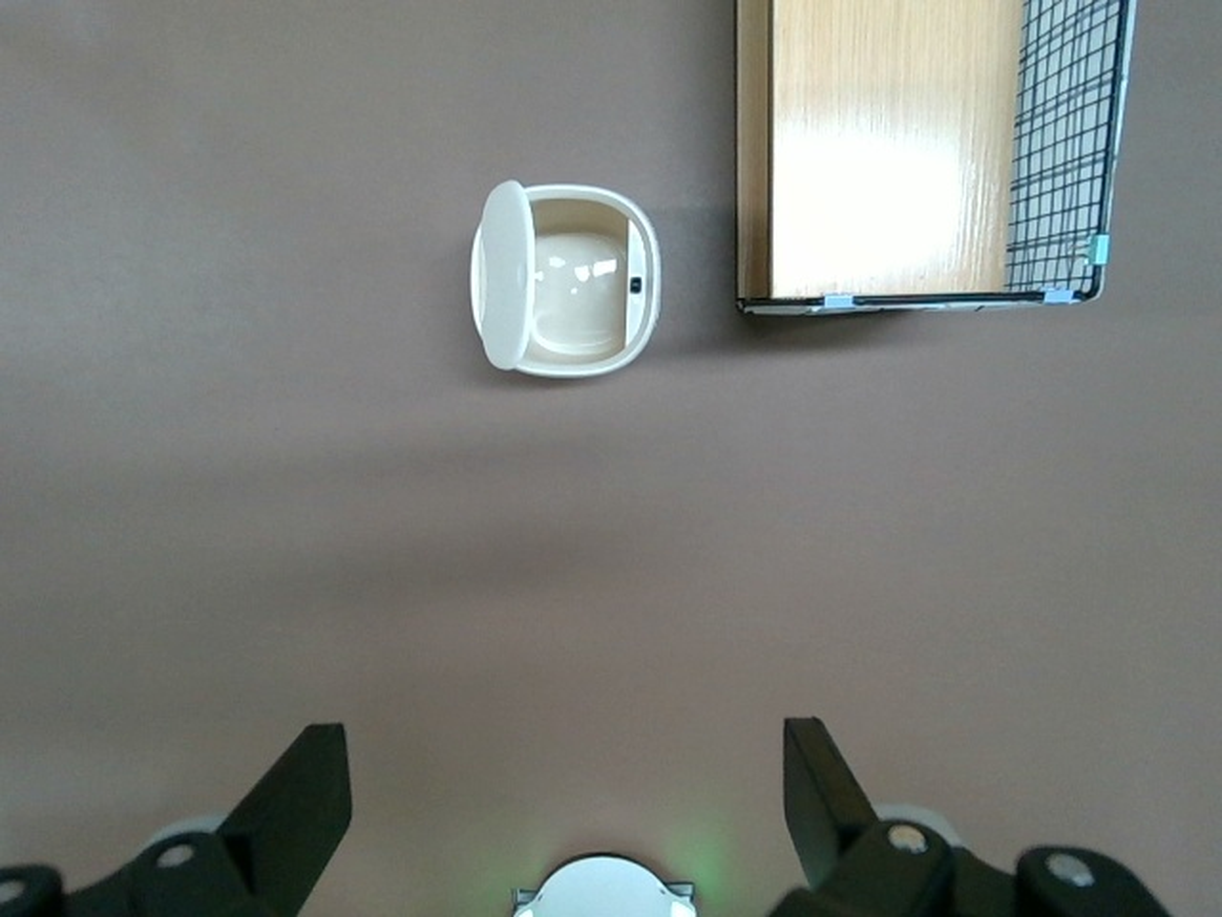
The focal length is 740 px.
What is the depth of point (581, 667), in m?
0.72
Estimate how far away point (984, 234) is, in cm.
47.7
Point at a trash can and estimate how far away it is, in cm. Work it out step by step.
Position in the image: (568, 281)
Edge pixels: (565, 184), (565, 377)
Span in the image = 377 - 184 = 193 px
Actual span ≈ 13.1 cm
Distance = focal length × actual span / span in the image = 740 × 13.1 / 193 = 50.2 cm
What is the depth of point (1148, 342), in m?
0.65
